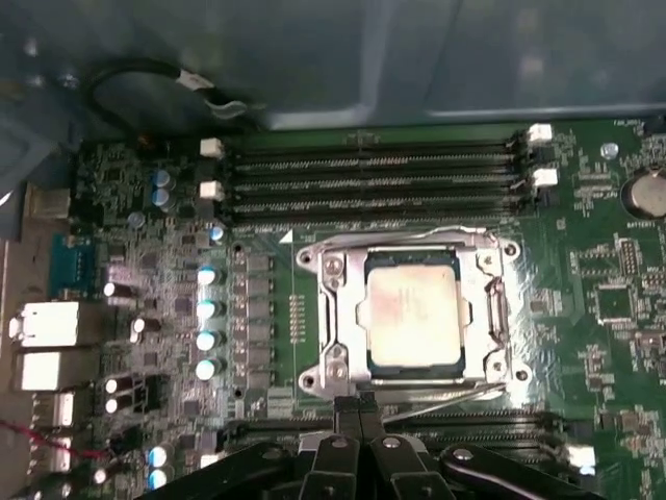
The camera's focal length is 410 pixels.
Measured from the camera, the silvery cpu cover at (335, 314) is 184 mm away.
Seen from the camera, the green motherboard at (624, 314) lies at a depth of 185 mm.
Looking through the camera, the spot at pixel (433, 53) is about 150 mm away.
